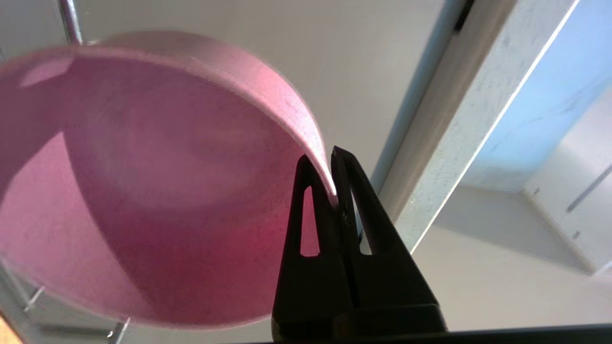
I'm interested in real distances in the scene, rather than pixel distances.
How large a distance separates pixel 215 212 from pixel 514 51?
229 mm

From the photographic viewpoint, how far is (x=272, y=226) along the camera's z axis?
176 mm

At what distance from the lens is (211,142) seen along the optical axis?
173mm

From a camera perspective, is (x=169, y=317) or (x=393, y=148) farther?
(x=393, y=148)

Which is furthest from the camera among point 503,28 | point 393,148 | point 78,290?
point 393,148

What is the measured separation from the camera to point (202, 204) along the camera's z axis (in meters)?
0.184

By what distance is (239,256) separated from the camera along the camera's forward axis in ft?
0.569

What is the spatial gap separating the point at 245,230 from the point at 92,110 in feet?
0.314

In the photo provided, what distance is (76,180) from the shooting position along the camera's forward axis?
150 mm

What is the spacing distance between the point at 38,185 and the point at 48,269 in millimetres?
36

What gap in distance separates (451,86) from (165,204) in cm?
22.5

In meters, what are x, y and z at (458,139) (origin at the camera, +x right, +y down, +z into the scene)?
(0.127, -0.031, 0.259)

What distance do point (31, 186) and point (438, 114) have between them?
26.5cm

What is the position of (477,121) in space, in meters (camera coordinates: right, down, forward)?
(0.138, -0.044, 0.248)

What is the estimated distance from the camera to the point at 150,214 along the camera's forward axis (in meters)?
0.173

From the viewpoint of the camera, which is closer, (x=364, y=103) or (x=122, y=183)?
(x=122, y=183)

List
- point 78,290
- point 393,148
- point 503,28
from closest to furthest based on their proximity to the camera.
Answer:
1. point 78,290
2. point 503,28
3. point 393,148

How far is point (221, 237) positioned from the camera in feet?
0.591

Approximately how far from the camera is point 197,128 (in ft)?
0.547

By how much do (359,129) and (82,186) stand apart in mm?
217

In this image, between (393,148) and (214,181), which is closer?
(214,181)

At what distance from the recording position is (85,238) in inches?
5.92

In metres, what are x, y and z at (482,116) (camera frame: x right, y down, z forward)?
(0.140, -0.047, 0.245)
